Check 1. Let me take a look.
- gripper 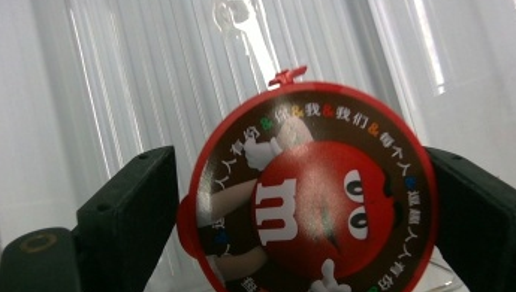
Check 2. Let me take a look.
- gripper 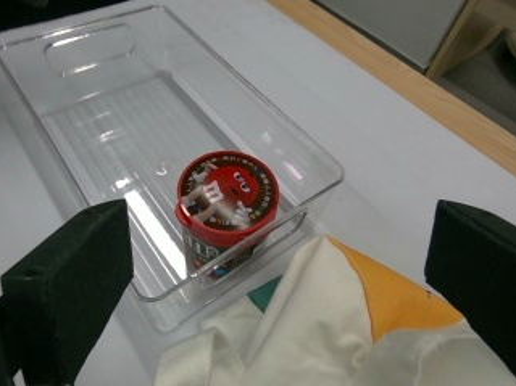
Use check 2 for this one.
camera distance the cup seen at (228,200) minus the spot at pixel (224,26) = -258 mm
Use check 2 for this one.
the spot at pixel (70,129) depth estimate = 332 mm
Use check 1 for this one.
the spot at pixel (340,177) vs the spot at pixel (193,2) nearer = The spot at pixel (340,177)
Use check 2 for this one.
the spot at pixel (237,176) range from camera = 222 mm
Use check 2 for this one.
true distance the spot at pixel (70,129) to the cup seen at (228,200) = 214 mm
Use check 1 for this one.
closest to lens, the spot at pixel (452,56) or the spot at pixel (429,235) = The spot at pixel (429,235)
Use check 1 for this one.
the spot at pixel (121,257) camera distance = 66 mm
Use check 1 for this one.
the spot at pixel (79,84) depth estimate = 159 mm
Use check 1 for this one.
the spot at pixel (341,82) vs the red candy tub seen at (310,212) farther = The spot at pixel (341,82)
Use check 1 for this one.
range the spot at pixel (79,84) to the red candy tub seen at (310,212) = 137 mm
